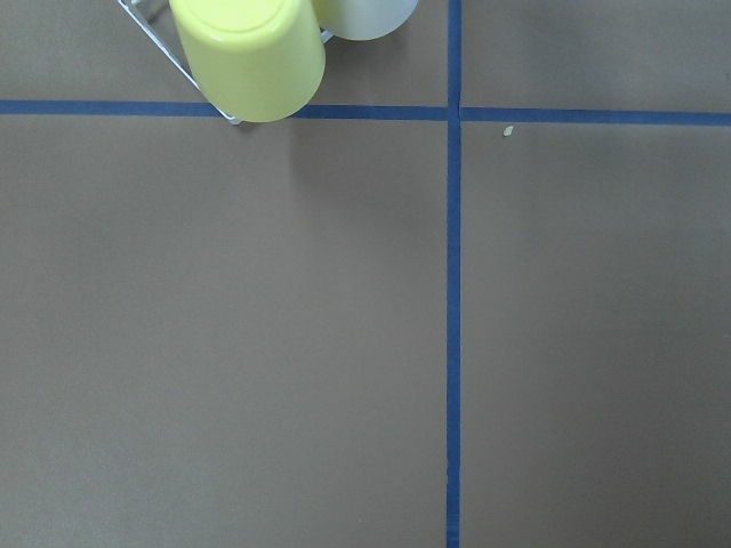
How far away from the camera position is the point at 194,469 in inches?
14.88

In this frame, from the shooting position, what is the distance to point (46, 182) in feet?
1.214

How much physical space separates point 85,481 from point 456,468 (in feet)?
0.868

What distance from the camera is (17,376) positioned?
37.2 centimetres

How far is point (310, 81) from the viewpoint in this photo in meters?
0.281

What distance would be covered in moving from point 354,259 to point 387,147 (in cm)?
8.3

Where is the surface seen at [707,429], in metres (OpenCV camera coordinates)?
(0.253, 0.113, 0.392)

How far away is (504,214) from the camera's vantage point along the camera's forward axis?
0.384 metres

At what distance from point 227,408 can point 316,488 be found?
8.6 cm

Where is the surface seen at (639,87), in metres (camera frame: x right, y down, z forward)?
(0.199, -0.138, 0.386)

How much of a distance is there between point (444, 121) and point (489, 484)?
0.265m

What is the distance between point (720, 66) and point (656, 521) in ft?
1.112

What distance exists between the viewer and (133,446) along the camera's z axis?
0.376 metres

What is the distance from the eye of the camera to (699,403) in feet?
1.285

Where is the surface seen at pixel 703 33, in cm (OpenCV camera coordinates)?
(24.7, -17.9, 38.7)

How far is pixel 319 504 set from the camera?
1.253 feet

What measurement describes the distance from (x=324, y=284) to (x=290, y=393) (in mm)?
81

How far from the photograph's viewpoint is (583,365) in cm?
38.8
